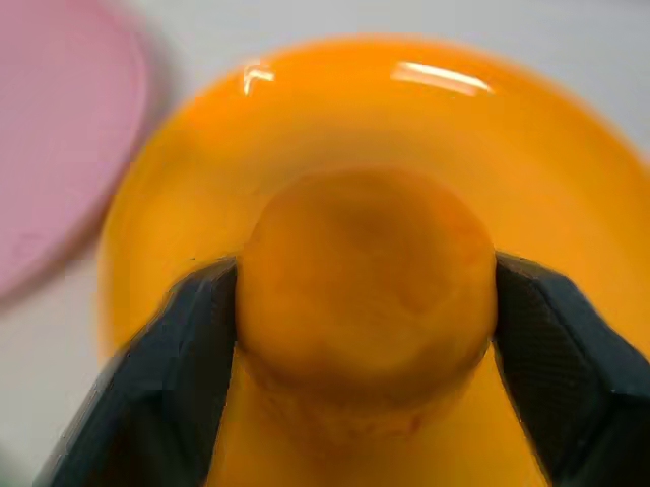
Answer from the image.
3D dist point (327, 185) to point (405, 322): 3.4 centimeters.
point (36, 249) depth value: 13.7 centimeters.
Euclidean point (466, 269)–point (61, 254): 13.2 centimeters.
